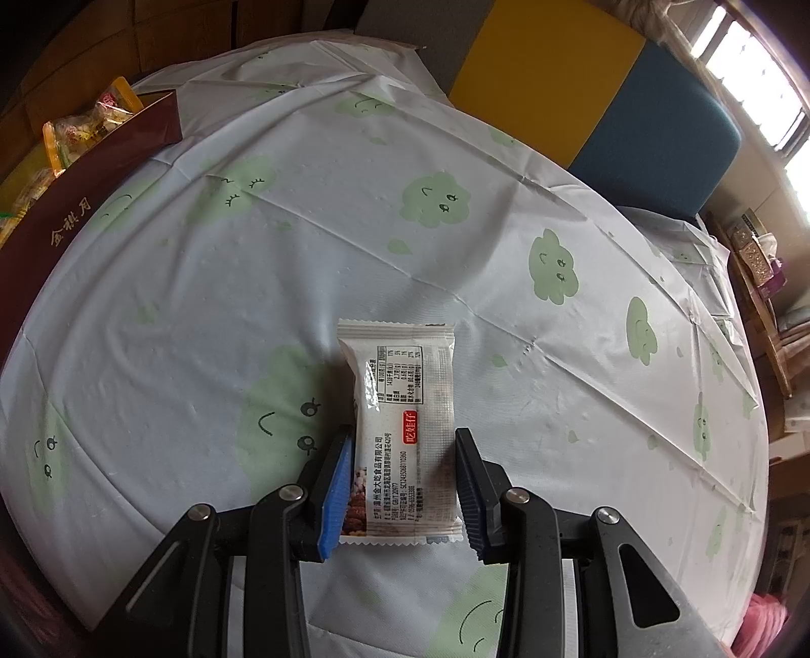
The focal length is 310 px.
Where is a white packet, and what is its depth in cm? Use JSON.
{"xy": [400, 364], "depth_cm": 12.0}
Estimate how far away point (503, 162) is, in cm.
23.4
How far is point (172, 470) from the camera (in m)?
0.094
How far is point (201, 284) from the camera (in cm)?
12.7
